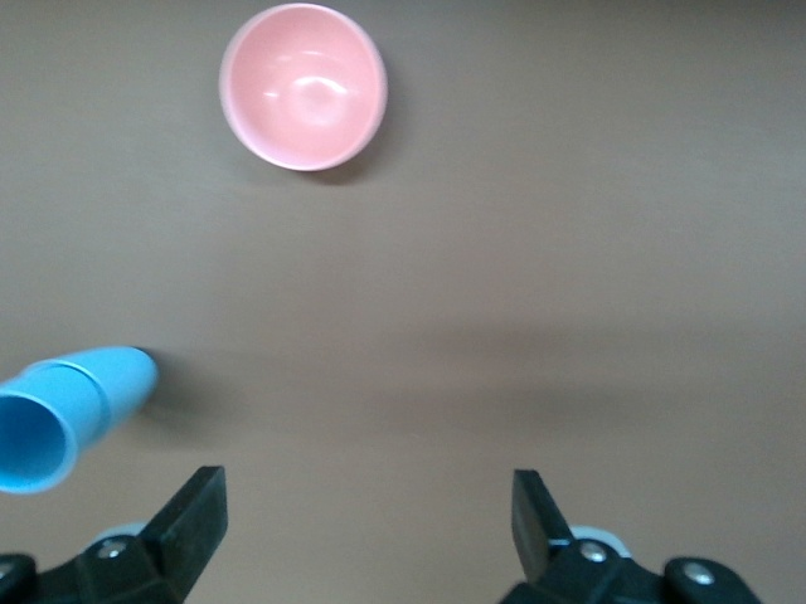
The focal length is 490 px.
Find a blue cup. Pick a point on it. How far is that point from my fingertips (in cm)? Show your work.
Where the fingertips would meet: pixel (374, 481), depth ≈ 16.4 cm
Blue cup: pixel (68, 399), depth ≈ 35.4 cm
Forward = object depth - fingertip depth = 35.4 - 16.4 = 19.0 cm
Right of the fingertips ≈ -23.7 cm
Down from the fingertips ≈ 1.0 cm
Total distance = √(forward² + right² + down²) = √(19.0² + (-23.7)² + 1.0²) = 30.4 cm
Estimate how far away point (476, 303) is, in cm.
49.2
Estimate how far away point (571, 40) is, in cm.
45.8
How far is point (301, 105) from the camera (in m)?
0.45
